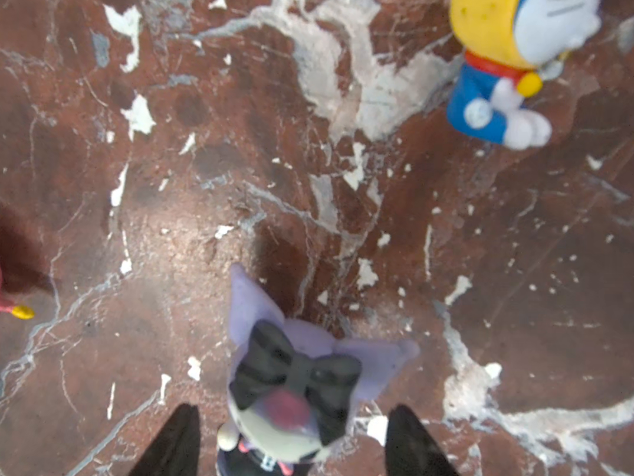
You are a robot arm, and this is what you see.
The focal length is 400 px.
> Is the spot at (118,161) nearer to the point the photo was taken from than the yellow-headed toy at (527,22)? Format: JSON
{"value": false}
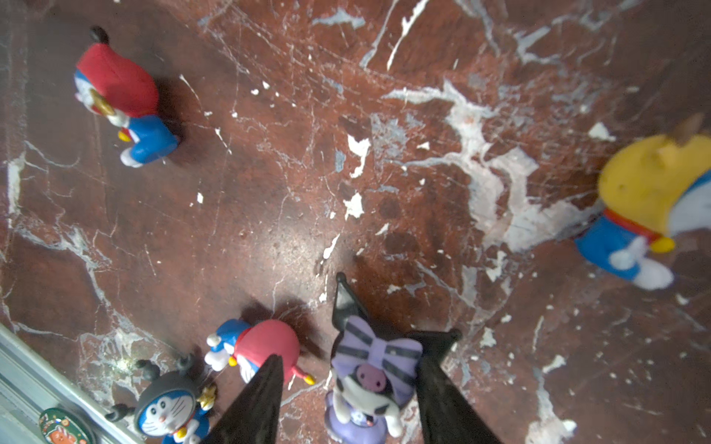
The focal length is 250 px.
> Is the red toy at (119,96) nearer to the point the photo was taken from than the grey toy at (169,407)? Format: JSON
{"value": true}
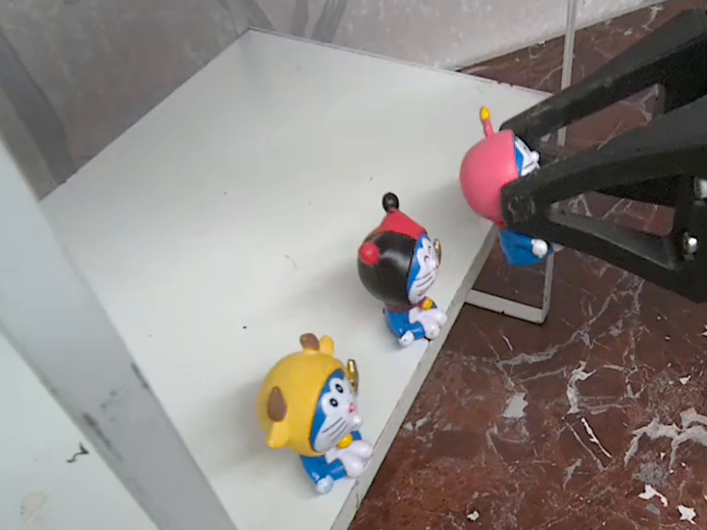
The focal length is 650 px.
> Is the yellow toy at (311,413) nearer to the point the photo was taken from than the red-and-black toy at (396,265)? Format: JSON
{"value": true}
